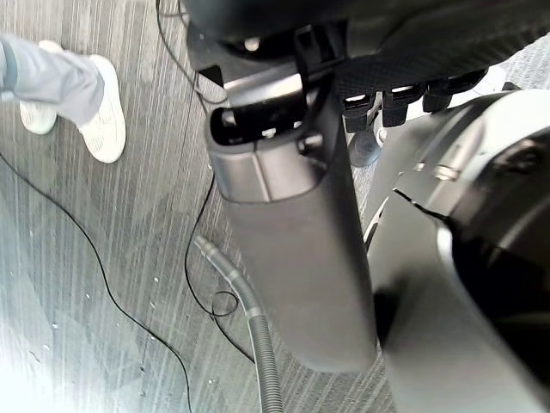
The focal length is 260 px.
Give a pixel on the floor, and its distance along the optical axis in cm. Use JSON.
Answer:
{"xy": [85, 302], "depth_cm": 86.3}

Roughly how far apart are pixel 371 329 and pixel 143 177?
79.1cm

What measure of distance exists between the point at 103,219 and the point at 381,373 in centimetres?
93.0

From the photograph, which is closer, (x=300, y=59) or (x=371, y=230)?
(x=300, y=59)

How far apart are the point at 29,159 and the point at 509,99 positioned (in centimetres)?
107.4

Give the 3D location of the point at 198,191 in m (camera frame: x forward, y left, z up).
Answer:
(0.719, 0.229, 0.050)

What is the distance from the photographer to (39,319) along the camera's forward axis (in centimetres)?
90.3

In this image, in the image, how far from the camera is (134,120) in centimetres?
69.6

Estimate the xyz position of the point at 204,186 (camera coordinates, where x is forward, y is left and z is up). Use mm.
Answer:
(714, 211, 64)

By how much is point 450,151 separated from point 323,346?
0.252ft

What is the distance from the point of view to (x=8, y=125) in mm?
748

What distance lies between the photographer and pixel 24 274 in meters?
0.871

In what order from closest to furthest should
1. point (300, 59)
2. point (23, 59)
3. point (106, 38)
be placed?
point (300, 59), point (23, 59), point (106, 38)

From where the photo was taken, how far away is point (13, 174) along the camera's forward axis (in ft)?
2.574

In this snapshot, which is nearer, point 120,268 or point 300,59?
point 300,59

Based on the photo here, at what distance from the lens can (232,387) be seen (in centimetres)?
83.5

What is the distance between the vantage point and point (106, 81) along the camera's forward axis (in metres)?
0.676

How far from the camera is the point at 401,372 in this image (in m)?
0.067
